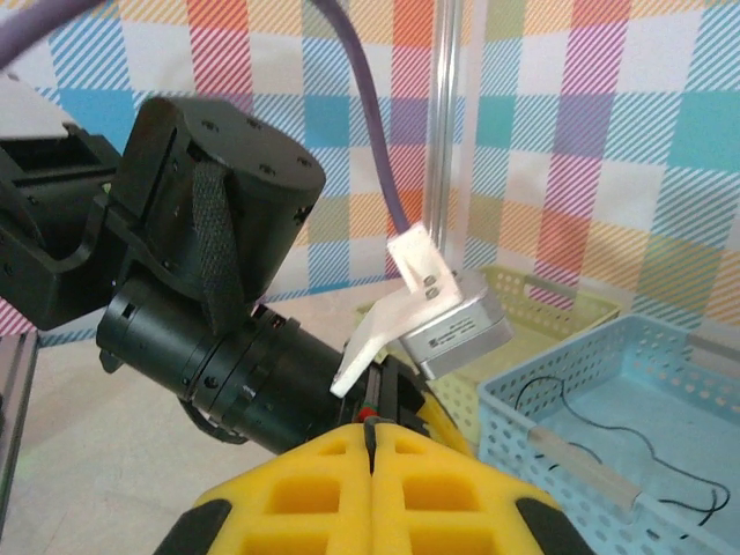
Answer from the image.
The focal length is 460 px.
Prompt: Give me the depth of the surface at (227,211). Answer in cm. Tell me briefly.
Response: The surface at (227,211) sits about 15.5 cm away.

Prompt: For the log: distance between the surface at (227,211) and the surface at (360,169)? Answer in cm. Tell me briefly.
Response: I'd say 72.3 cm.

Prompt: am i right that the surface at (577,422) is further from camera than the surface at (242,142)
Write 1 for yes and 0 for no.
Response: 1

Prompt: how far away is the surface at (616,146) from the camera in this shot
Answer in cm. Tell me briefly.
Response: Estimated at 62.1 cm.

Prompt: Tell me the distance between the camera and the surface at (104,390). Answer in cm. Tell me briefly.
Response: The depth is 52.9 cm.

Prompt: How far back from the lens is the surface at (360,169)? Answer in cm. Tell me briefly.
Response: The camera is 85.4 cm from the surface at (360,169).

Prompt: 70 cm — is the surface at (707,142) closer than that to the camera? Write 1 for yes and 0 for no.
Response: 1

